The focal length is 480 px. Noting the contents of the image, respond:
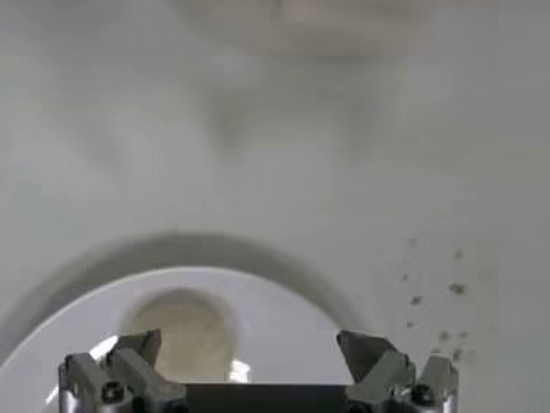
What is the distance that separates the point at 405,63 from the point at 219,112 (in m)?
0.171

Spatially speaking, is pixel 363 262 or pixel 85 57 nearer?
pixel 85 57

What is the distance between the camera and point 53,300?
12.85 inches

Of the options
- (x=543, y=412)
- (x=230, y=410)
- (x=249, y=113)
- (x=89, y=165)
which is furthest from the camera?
(x=543, y=412)

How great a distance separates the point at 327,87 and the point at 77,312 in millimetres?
264

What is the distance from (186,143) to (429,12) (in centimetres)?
24.8

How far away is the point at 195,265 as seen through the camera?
35.8cm

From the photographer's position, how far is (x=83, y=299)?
12.15 inches

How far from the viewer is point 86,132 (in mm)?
346

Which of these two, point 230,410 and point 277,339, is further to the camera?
point 277,339

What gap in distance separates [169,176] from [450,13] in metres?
0.291

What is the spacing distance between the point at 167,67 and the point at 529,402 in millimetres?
420

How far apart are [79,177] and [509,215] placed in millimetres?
368

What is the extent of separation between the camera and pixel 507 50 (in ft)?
1.505

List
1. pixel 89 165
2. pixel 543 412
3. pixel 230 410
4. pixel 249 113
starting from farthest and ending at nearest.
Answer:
pixel 543 412, pixel 249 113, pixel 89 165, pixel 230 410

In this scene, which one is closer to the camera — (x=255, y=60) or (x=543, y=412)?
(x=255, y=60)

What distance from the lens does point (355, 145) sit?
406 mm

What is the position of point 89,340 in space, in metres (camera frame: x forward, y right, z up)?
(0.318, -0.131, -0.094)

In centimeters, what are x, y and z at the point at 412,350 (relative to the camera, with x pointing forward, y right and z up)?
(40.2, 11.3, -12.1)

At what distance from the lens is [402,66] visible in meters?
0.426

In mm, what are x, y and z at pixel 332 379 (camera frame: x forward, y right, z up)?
(366, 44, -134)

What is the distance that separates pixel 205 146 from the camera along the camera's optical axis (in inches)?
14.57

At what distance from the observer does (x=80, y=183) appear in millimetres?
341
